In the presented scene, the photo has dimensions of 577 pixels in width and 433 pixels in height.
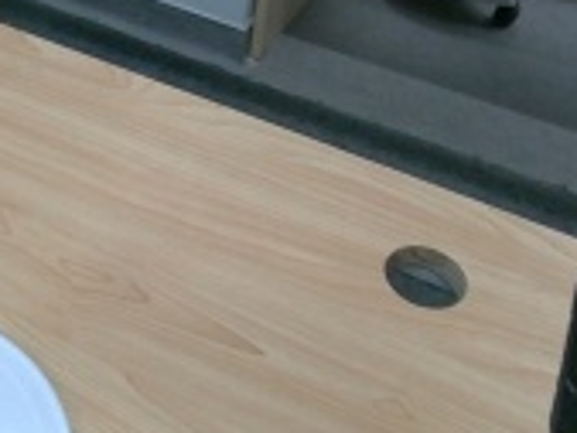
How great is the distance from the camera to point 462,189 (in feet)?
5.239

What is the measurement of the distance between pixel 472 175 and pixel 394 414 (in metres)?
1.234

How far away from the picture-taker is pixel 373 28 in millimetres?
1872

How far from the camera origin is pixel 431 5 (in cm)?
199.2

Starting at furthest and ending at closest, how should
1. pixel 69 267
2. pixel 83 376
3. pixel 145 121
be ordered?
pixel 145 121, pixel 69 267, pixel 83 376

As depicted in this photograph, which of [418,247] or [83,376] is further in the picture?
[418,247]

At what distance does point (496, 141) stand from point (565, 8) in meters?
0.659

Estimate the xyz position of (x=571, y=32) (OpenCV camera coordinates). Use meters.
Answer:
(0.685, -0.453, 1.993)

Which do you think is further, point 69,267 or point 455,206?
point 455,206

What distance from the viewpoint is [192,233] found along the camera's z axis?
0.461 metres

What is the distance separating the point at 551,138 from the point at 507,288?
4.161 ft

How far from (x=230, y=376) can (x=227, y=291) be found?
58 millimetres

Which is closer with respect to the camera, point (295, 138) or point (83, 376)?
point (83, 376)

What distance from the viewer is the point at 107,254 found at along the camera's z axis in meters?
0.437

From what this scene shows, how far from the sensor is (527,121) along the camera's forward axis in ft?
5.531

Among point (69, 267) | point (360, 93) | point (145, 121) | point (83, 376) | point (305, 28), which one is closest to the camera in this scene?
point (83, 376)

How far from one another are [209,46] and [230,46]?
0.051m

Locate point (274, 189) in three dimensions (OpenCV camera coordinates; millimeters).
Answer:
(-11, -18, 503)

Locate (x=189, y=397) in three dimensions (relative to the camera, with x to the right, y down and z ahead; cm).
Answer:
(-5.2, 9.4, 37.7)

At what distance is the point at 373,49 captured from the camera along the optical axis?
1.806 meters

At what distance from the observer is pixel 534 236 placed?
1.673 feet

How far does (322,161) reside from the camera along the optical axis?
53.0 centimetres

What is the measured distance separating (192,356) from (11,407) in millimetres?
99
